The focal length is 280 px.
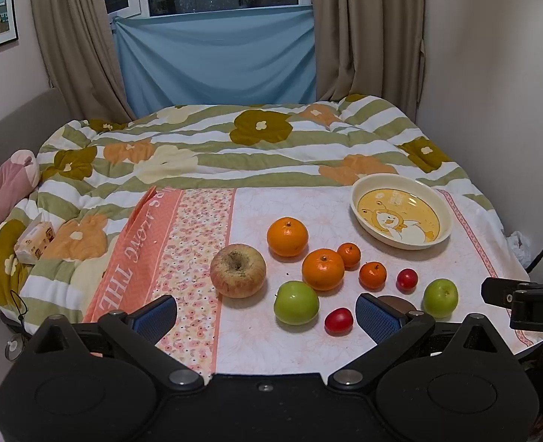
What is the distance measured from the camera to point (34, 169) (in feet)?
2.465

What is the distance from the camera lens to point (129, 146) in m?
1.055

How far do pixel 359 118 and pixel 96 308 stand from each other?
1283 millimetres

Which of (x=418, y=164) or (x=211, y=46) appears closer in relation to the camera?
(x=418, y=164)

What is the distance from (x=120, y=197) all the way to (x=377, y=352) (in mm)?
999

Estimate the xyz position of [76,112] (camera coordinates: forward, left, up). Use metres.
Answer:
(1.296, 1.180, 0.680)

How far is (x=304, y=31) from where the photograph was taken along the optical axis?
4.314 ft

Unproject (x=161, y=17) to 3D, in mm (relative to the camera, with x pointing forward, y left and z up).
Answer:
(1174, 608, 1163)

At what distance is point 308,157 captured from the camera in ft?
3.204

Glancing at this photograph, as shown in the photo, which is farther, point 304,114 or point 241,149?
point 304,114

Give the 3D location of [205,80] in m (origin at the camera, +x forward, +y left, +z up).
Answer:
(1.468, 0.384, 0.831)

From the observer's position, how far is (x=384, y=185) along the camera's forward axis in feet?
1.738

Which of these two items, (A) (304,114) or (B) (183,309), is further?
(A) (304,114)

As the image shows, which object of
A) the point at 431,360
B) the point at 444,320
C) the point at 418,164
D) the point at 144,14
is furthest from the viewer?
the point at 144,14

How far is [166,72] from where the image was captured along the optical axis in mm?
1399

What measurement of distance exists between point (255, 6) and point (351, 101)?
0.779 metres

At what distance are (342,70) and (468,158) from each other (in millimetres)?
749

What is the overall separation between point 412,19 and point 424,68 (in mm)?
296

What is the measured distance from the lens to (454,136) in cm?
114.3

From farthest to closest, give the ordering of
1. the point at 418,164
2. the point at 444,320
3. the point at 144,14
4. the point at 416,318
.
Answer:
the point at 144,14
the point at 418,164
the point at 444,320
the point at 416,318

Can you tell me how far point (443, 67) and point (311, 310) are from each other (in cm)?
145.5

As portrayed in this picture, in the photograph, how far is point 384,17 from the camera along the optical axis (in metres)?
1.095

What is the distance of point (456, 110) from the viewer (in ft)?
3.541
